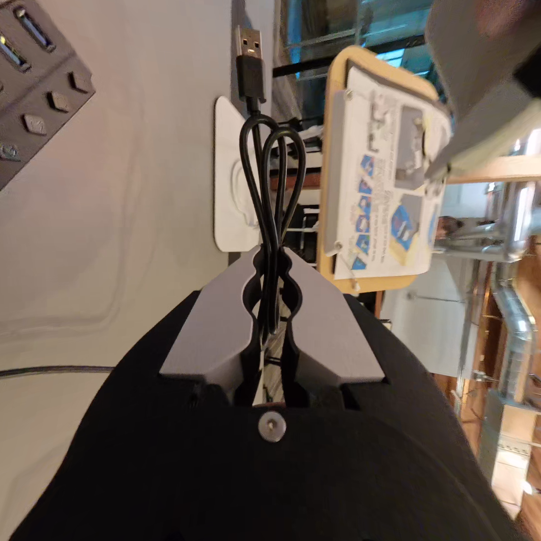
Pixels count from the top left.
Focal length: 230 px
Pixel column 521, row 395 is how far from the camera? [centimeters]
242 cm

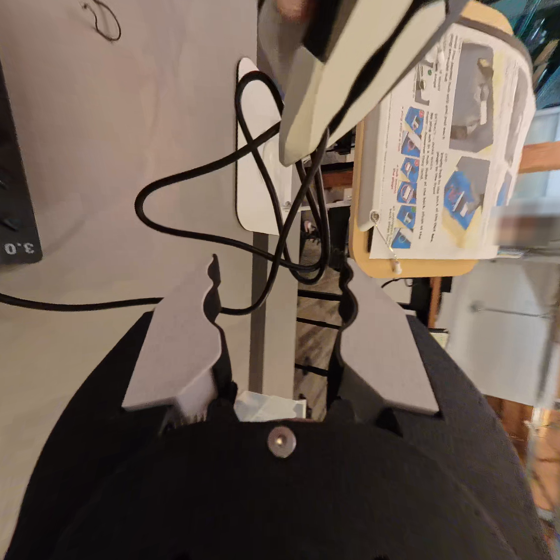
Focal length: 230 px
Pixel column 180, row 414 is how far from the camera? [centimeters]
6 cm

